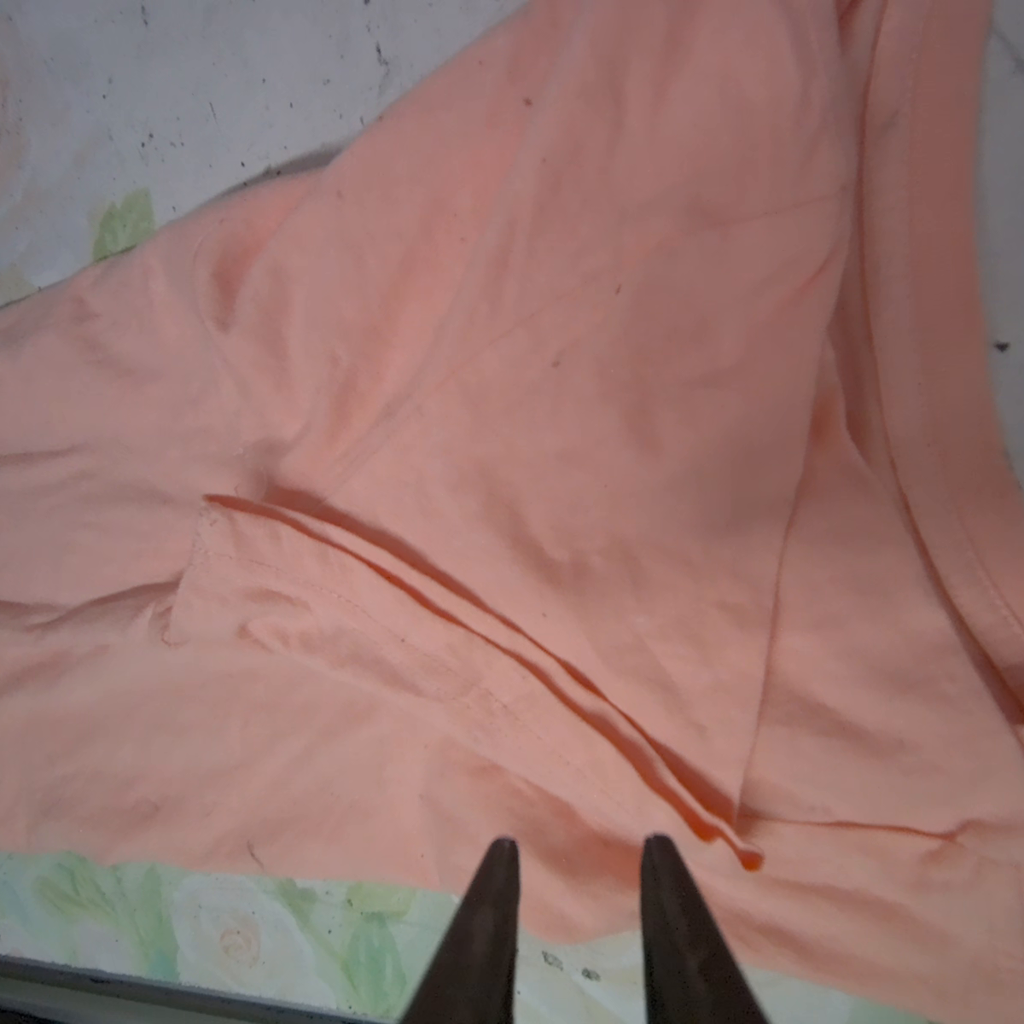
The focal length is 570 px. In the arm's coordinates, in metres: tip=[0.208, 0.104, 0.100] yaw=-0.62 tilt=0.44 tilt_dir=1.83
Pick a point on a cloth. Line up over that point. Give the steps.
Cloth: at (478, 499)
Spot straight below the gripper: (666, 671)
Offset right in the picture ≈ -0.058 m
Offset up in the picture ≈ 0.046 m
Picture right, in the arm's axes = (cos(yaw), sin(yaw)) = (cos(-0.62), sin(-0.62)) = (0.814, -0.581)
Picture up, in the arm's axes = (-sin(yaw), cos(yaw)) = (0.581, 0.814)
Move = offset right × picture right + offset up × picture up = -0.058 × (0.814, -0.581) + 0.046 × (0.581, 0.814) = (-0.020, 0.071) m
New position = tip + move = (0.208, 0.104) + (-0.020, 0.071) = (0.188, 0.175) m
Distance to move = √((-0.020)² + 0.071²) = 0.074 m
Lined up already (within 0.02 m)? 0.074 ≥ 0.02, so no
